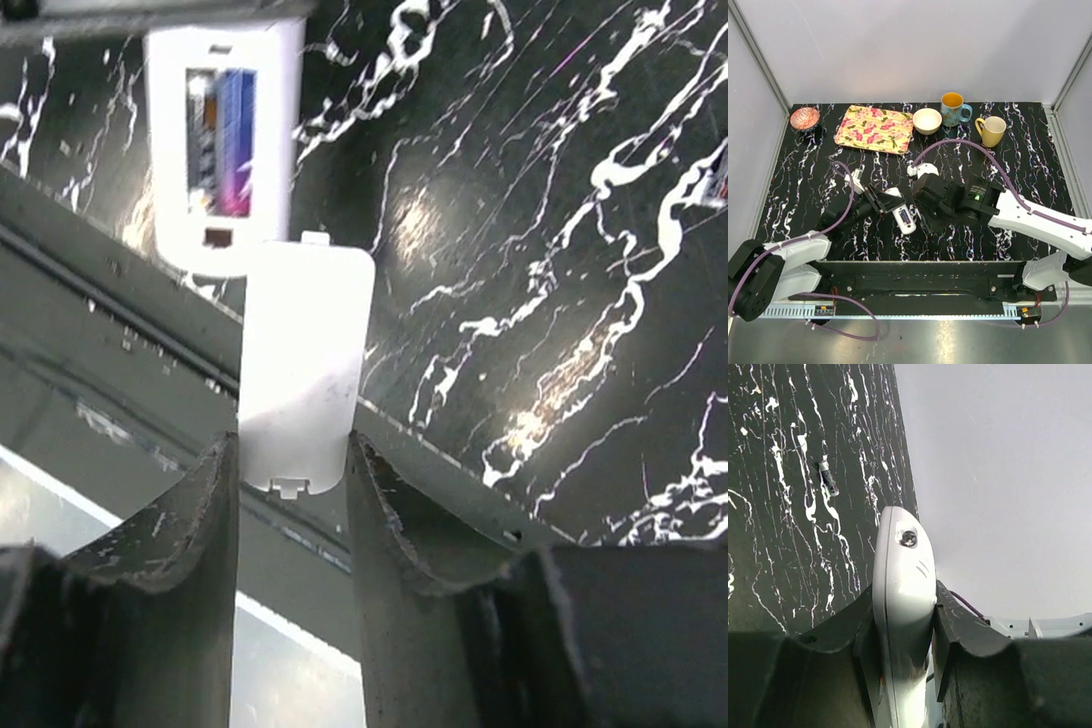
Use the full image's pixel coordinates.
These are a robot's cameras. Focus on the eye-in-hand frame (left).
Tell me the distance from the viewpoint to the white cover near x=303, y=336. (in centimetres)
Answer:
It's 13.3 centimetres away.
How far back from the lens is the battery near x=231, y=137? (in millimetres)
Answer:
Somewhere near 181 millimetres.
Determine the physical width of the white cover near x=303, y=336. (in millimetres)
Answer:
It's about 28 millimetres across.
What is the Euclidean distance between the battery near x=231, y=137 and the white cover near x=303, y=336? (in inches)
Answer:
Roughly 3.2 inches.
